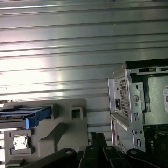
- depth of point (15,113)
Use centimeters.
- Depth: 24.6 cm.
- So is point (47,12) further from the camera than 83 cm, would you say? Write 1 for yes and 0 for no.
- 0
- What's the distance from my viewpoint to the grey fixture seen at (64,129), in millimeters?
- The grey fixture seen at (64,129) sits about 363 mm away.
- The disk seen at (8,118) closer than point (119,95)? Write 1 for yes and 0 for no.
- 1
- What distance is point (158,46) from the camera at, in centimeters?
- 38.3 cm or so.
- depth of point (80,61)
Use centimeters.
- Roughly 38.2 cm from the viewpoint.
